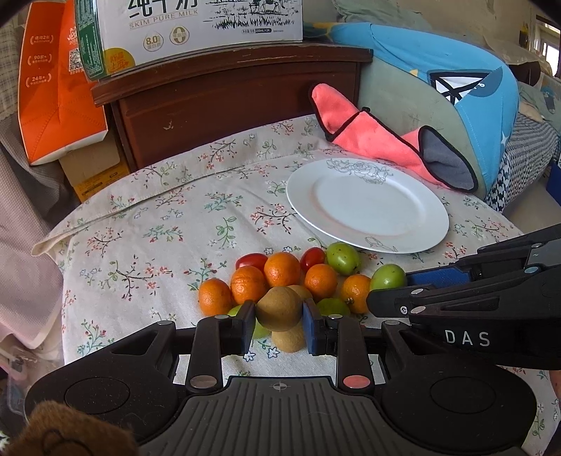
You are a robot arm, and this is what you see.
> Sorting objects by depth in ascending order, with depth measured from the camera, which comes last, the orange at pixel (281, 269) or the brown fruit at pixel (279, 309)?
the orange
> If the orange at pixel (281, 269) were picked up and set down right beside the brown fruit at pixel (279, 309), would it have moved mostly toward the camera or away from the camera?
toward the camera
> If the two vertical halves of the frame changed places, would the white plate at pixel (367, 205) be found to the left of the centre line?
yes
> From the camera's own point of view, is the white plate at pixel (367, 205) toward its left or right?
right
